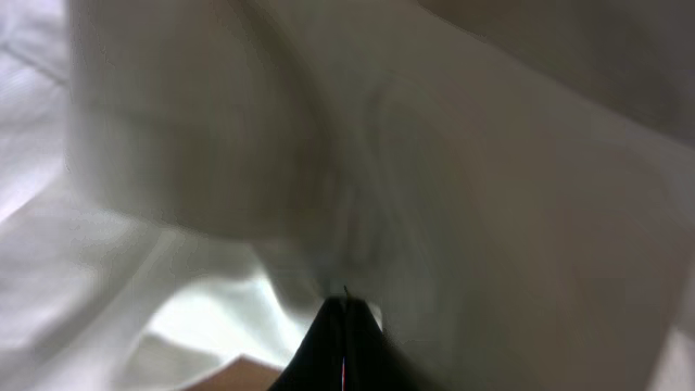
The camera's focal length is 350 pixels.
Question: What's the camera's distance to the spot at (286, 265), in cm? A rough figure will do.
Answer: That's 11cm.

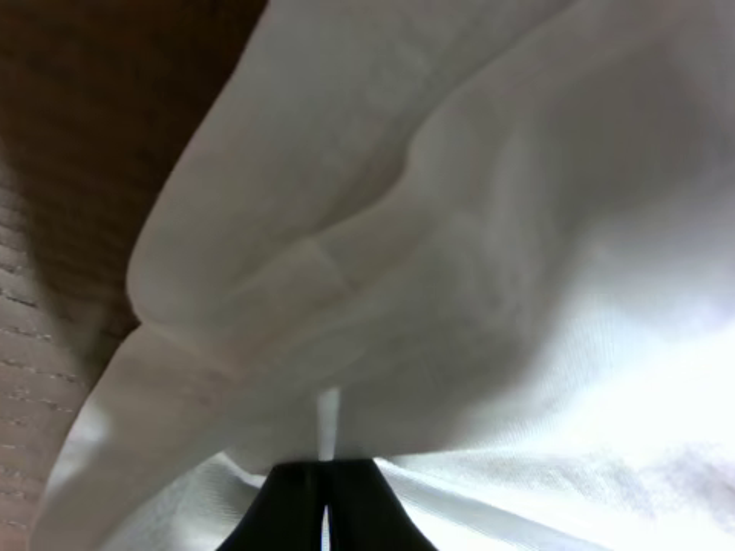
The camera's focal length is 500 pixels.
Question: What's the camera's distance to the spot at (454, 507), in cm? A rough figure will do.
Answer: That's 12cm.

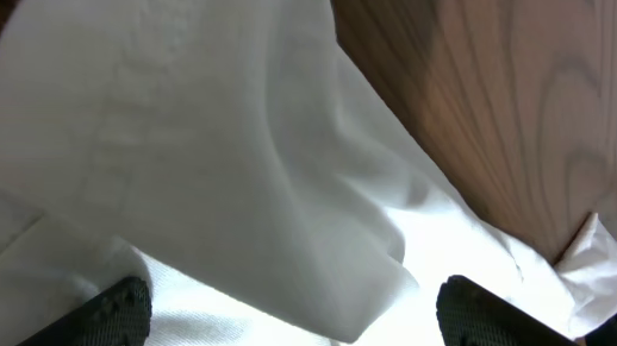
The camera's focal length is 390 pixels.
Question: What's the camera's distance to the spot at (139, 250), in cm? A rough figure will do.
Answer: That's 9cm.

